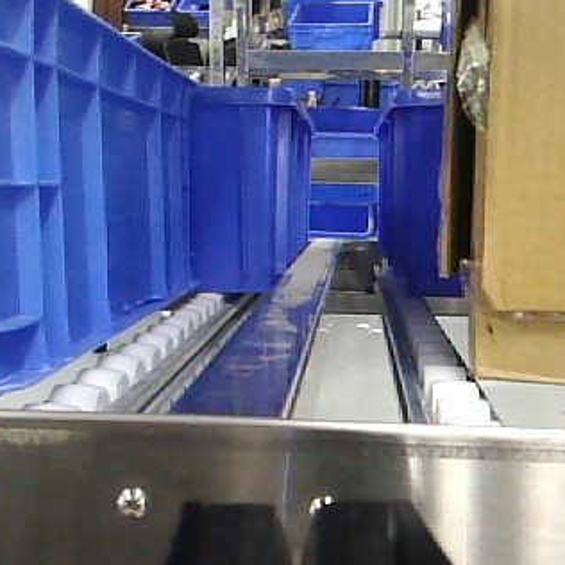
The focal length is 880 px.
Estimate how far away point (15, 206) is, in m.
0.345
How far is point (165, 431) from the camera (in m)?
0.257
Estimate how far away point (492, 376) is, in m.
0.425
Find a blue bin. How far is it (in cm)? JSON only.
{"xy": [251, 131], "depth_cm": 72.2}
